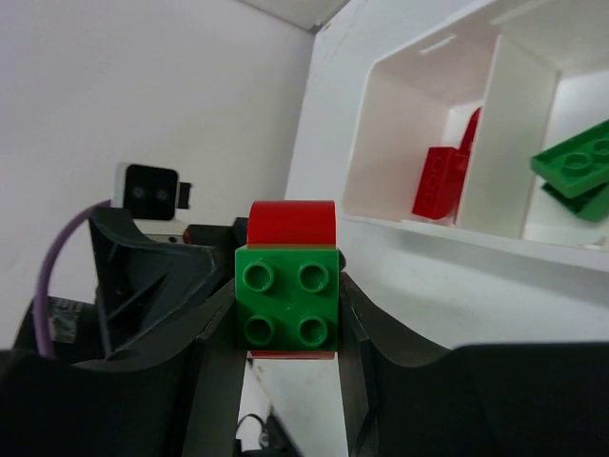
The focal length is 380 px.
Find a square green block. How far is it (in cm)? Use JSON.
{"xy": [286, 288], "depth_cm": 12.1}
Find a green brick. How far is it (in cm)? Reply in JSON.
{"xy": [574, 166], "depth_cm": 20.4}
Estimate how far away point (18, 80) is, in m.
0.63
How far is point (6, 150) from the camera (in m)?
0.63
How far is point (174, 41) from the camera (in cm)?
72.5
